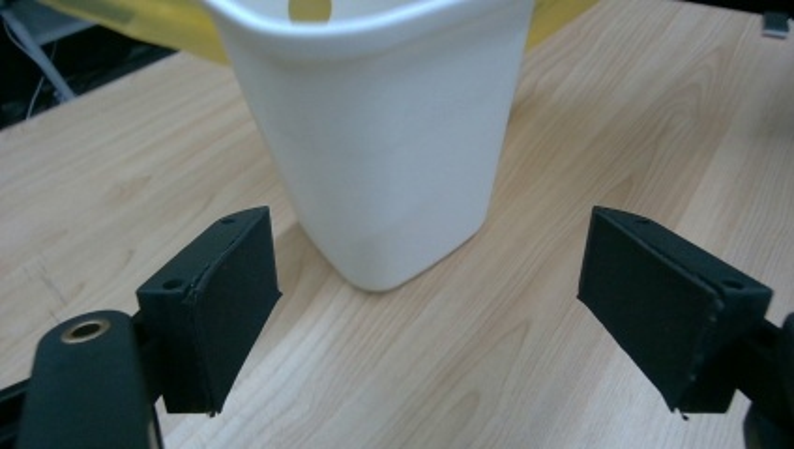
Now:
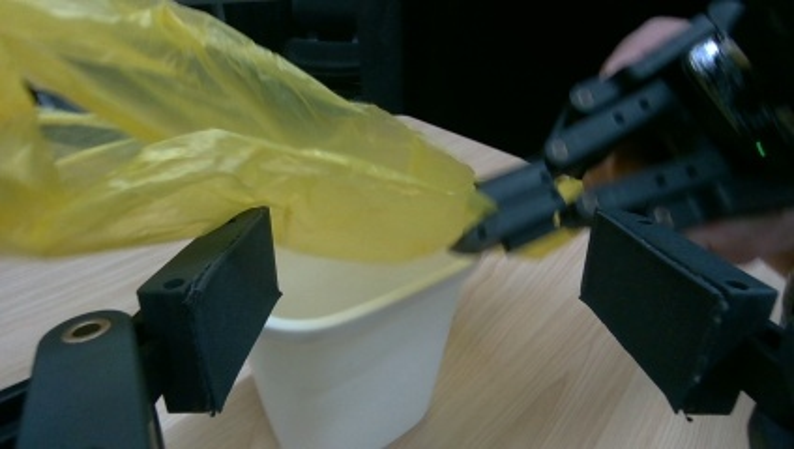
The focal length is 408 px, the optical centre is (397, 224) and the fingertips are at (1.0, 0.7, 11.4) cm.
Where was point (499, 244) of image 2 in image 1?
out of view
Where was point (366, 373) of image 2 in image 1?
[425, 145]
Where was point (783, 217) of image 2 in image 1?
out of view
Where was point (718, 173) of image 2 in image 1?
out of view
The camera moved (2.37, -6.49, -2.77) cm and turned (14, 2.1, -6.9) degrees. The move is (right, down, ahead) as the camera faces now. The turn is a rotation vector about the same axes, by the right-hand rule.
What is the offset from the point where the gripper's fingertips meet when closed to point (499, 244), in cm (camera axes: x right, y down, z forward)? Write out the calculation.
Match in image 1: out of view, so can't triangulate
Depth by eye ≈ 13.9 cm
Right of the camera = (x − centre x) × depth ÷ focal length = (499 − 397) × 13.9 ÷ 408 = 3.5 cm
Down from the camera = (y − centre y) × depth ÷ focal length = (244 − 224) × 13.9 ÷ 408 = 0.7 cm
Offset = (right, down, depth) − fingertips = (3.5, 0.7, 13.9) − (1.0, 0.7, 11.4) = (2.5, 0.0, 2.5) cm
Would the fingertips close on that exact spot? no
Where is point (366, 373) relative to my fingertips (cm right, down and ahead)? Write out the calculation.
Match in image 1: (425, 145)
Lens distortion: small
Without the rotation = (425, 145) rotated by (-14, -2.1, 6.9) degrees = (413, 248)
Disparity in y = 248 − 373 = -125 px
Pixels from centre = 248 − 224 = 24 px
Depth = (focal length × move down − pixels from centre × move ahead) ÷ disparity = (408 × (-6.49) − 24 × (-2.77)) ÷ (-125) = (-2647.92 − (-66.48)) ÷ (-125) = -2581.44 ÷ (-125) = 20.7 cm
Right of the camera = (x − centre x) × depth ÷ focal length = (366 − 397) × 20.7 ÷ 408 = -1.6 cm
Down from the camera = (y − centre y) × depth ÷ focal length = (373 − 224) × 20.7 ÷ 408 = 7.6 cm
Offset = (right, down, depth) − fingertips = (-1.6, 7.6, 20.7) − (1.0, 0.7, 11.4) = (-2.6, 6.9, 9.3) cm
Would the fingertips close on that exact spot? no
